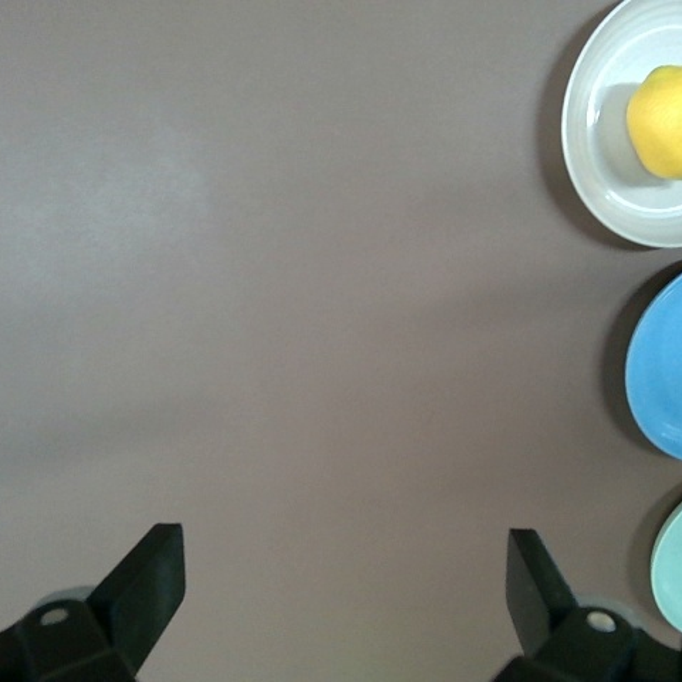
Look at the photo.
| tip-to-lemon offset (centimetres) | right 21.9, then up 20.1, then forward 24.1 |
